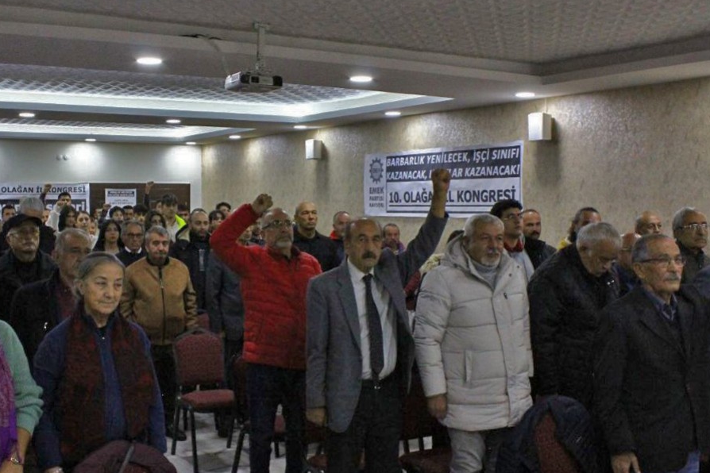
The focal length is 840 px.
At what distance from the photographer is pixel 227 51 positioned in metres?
5.93

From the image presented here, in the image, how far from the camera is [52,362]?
2843 mm

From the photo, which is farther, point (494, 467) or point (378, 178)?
point (378, 178)

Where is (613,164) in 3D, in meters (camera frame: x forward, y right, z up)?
(8.01, 2.42, 0.67)

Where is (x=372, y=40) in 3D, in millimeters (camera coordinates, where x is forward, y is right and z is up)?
(6209, 123, 1435)

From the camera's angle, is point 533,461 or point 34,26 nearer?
point 533,461

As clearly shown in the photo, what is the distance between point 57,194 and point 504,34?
34.8ft

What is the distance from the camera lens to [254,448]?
4302 mm

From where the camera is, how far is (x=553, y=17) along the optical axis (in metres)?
5.50

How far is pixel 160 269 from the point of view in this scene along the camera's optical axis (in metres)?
5.65

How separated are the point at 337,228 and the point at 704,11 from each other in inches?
143

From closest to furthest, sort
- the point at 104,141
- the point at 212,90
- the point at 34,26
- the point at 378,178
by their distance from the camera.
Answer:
the point at 34,26 < the point at 212,90 < the point at 378,178 < the point at 104,141

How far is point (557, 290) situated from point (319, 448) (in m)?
1.51

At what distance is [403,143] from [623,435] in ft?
25.9

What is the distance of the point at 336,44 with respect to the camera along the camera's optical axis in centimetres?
627

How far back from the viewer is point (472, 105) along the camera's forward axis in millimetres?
9365

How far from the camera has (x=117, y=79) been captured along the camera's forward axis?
8.38 meters

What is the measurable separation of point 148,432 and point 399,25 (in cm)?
360

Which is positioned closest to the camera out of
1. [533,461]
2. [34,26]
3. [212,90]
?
[533,461]

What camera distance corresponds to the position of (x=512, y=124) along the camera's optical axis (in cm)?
906

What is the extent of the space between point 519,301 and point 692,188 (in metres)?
4.30

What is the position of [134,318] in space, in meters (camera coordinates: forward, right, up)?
(5.55, -1.47, -0.55)
